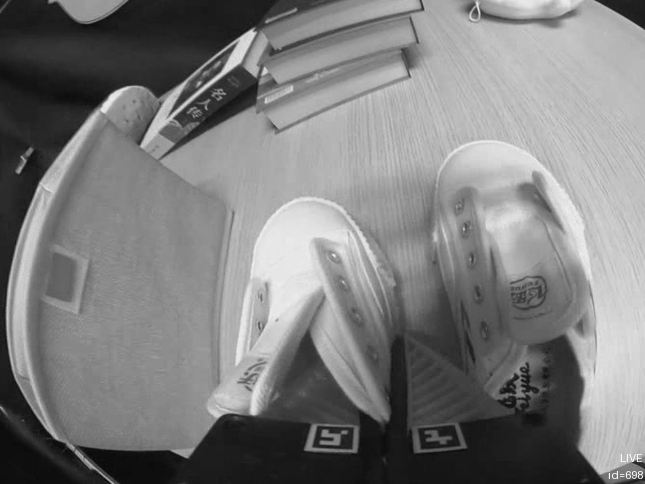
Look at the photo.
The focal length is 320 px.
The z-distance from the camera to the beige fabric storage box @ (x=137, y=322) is 19.0cm.
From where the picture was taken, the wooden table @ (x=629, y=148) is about 15.2cm away.
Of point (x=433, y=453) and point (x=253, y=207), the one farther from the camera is point (x=253, y=207).
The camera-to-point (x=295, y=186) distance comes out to 30.3cm.
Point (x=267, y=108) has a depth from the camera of 31.4cm.
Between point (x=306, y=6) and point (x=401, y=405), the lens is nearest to point (x=401, y=405).
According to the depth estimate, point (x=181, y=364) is 21.2cm from the camera.
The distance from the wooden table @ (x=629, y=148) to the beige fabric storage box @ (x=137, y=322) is 40.5cm.
